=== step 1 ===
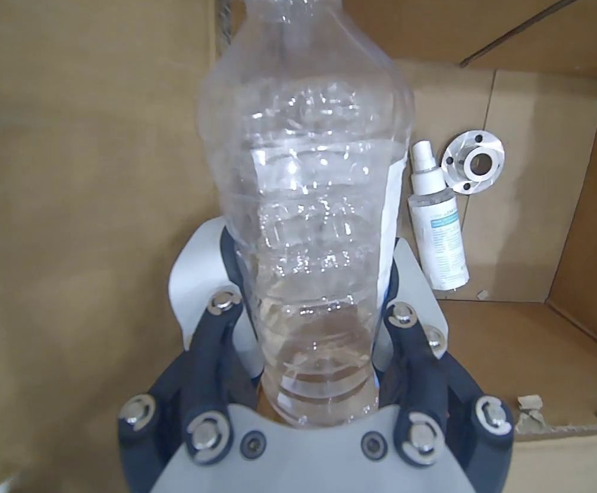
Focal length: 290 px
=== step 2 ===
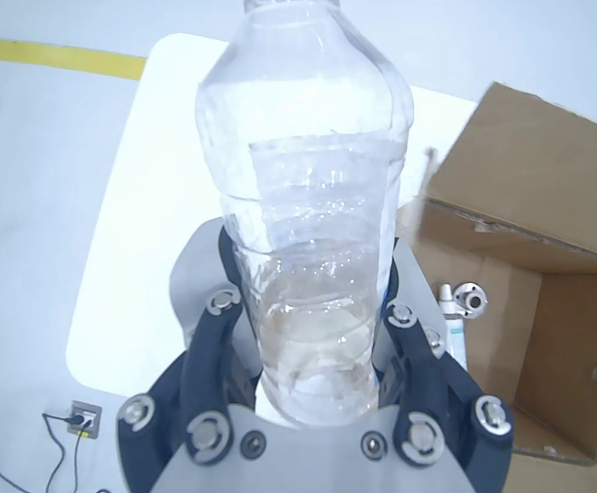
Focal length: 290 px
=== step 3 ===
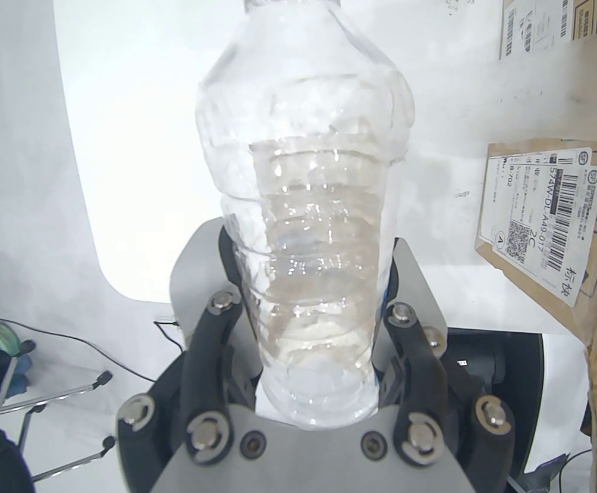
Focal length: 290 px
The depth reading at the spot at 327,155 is 0.073 m.
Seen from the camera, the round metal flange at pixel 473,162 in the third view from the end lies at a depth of 0.256 m.
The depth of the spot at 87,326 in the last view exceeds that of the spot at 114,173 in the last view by 0.943 m.
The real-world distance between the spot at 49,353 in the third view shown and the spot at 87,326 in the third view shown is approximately 0.357 m.
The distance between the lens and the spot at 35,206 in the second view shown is 1.061 m.
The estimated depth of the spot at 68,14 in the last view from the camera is 0.284 m.
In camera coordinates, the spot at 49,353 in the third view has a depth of 1.393 m.
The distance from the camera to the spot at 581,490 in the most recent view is 1.035 m.
